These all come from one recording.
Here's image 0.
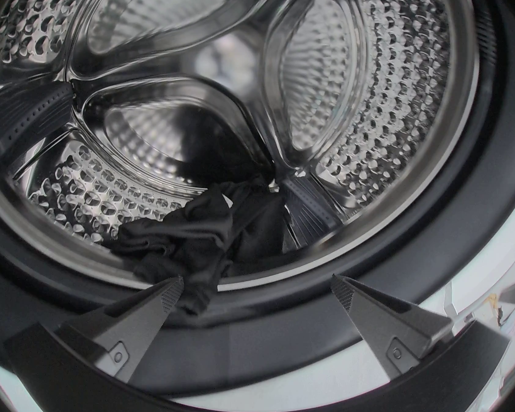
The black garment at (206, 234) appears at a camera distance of 16.9 centimetres.
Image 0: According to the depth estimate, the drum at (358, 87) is 22.6 centimetres from the camera.
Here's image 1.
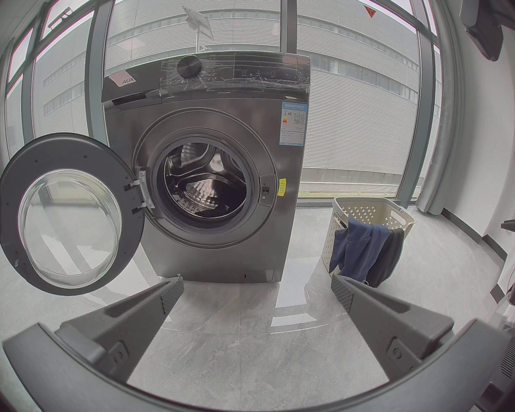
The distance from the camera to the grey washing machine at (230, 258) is 59.2 centimetres.
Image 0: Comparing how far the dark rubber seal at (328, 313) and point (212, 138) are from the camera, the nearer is the dark rubber seal at (328, 313).
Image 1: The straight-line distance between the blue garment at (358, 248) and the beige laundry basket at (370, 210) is 38.1 centimetres.
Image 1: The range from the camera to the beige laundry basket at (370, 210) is 76.7 centimetres.
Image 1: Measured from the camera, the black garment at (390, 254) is 53.3 centimetres away.
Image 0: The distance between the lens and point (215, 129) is 23.6 centimetres.
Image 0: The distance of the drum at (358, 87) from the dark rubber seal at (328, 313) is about 36.3 centimetres.
